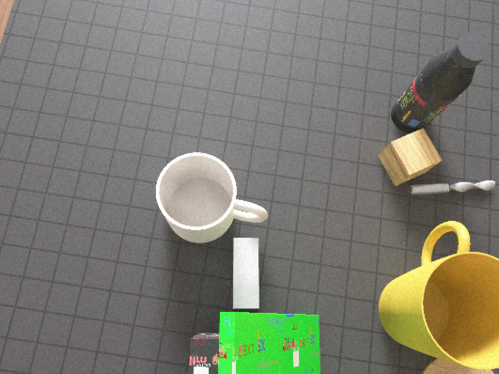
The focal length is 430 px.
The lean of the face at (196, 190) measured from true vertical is 90 deg.
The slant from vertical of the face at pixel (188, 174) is 0 deg.
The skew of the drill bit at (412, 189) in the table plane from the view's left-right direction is 4 deg.
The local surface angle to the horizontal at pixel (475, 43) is 0 deg.
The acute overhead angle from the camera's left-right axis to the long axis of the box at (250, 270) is 90 deg.
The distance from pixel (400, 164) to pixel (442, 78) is 101mm.
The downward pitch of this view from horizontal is 73 deg.
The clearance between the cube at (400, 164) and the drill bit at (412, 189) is 7mm.
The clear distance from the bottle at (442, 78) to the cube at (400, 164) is 13mm.
